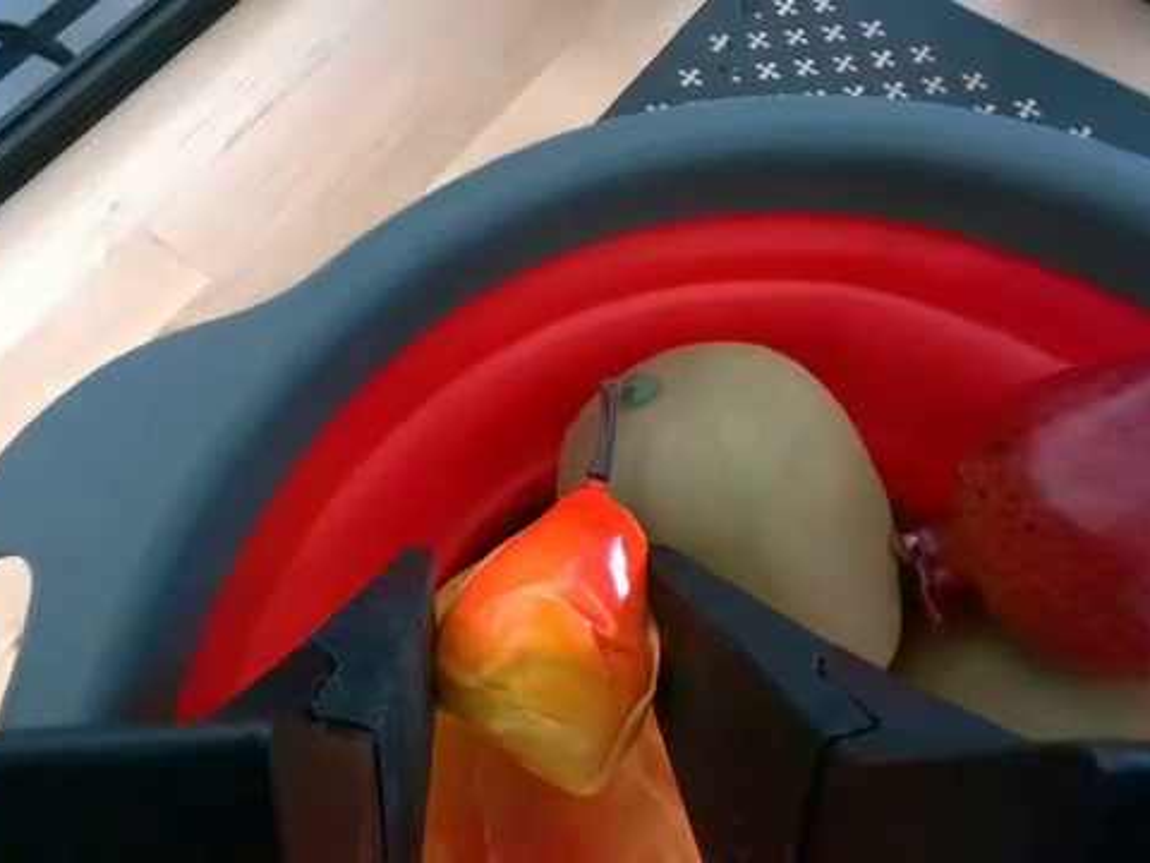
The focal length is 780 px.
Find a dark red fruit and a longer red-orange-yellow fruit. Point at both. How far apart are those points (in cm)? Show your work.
Dark red fruit: at (1100, 516), depth ≈ 9.7 cm
Longer red-orange-yellow fruit: at (549, 660), depth ≈ 8.9 cm
Difference in the image plane ≈ 7.2 cm
Depth difference = 9.7 - 8.9 = 0.8 cm
Total distance = √(difference in the image plane² + depth difference²) = √(7.2² + 0.8²) = 7.2 cm
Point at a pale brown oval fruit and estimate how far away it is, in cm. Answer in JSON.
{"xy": [753, 490], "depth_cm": 10.7}
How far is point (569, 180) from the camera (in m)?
0.110
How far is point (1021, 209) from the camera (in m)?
0.113
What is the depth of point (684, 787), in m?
0.092
